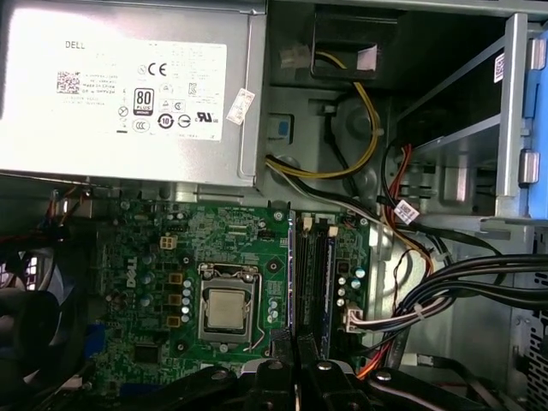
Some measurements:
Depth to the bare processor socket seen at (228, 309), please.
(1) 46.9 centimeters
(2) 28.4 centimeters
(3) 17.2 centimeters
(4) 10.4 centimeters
2
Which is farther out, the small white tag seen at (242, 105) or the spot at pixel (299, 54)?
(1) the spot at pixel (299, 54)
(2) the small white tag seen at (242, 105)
1
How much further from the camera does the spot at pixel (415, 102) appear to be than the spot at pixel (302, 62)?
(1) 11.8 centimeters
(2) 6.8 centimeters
2
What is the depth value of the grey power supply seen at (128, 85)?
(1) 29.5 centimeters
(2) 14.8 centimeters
2
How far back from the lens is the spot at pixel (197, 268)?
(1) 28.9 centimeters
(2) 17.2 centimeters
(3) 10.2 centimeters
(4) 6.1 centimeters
1
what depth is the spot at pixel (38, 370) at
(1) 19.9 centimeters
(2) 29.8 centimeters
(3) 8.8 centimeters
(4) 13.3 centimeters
1
